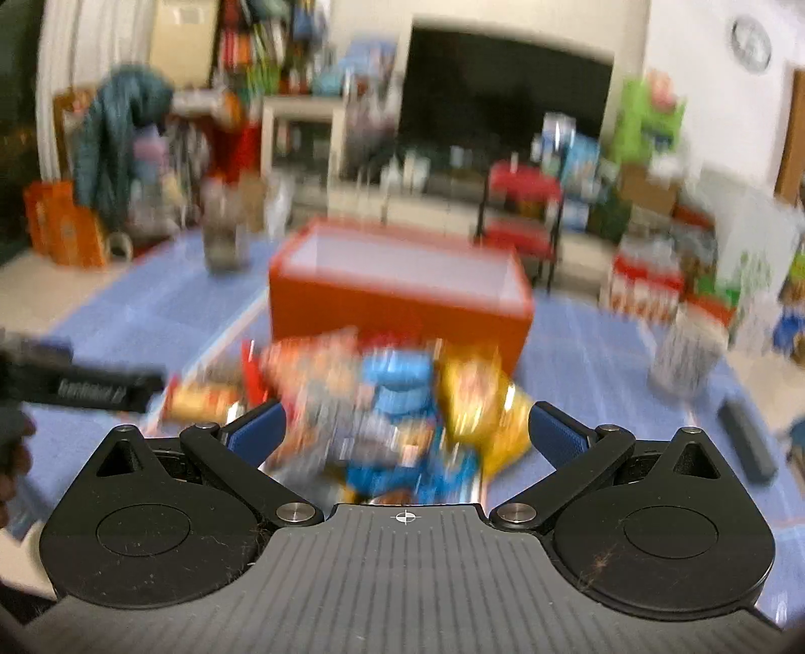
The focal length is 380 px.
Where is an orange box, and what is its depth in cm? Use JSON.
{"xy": [398, 301], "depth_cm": 37.9}
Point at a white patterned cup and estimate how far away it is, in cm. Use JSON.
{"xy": [685, 351], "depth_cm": 39.6}
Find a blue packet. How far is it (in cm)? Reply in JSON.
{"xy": [403, 394], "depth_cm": 31.1}
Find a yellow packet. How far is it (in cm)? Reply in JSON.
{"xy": [478, 398], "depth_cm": 31.0}
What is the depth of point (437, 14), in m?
1.662
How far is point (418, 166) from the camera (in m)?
1.604
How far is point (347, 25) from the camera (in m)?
1.774
